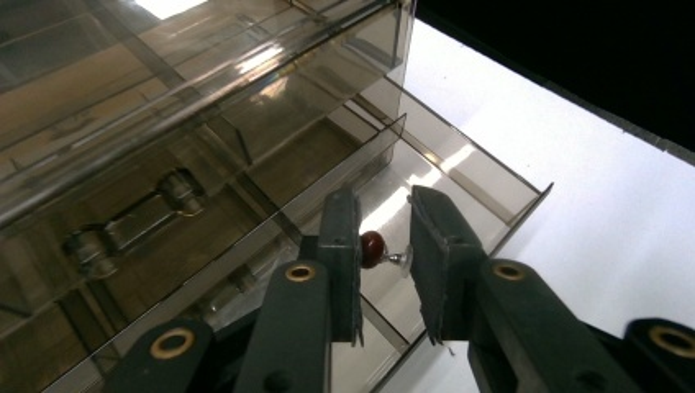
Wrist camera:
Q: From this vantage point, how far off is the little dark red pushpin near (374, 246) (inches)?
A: 3.6
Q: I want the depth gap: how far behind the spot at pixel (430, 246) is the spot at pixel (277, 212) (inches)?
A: 2.0
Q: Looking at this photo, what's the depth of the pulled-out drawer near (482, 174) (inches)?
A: 5.7
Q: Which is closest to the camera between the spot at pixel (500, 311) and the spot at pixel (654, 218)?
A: spot at pixel (500, 311)
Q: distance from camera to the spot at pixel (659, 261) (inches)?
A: 7.1
